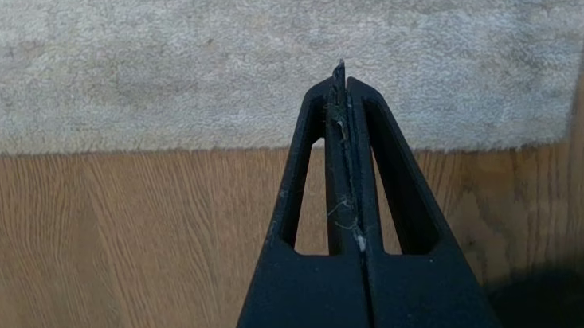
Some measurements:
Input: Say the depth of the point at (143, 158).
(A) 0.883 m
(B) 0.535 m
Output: B
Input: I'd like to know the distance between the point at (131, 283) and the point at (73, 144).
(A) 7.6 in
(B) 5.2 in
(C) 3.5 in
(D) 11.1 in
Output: A
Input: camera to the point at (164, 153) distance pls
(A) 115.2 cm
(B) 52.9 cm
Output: B
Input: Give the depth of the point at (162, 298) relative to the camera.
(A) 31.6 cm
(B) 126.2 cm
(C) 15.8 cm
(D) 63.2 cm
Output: D
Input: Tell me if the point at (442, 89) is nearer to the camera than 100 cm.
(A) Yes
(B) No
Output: A
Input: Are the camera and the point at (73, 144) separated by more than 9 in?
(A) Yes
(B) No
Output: A
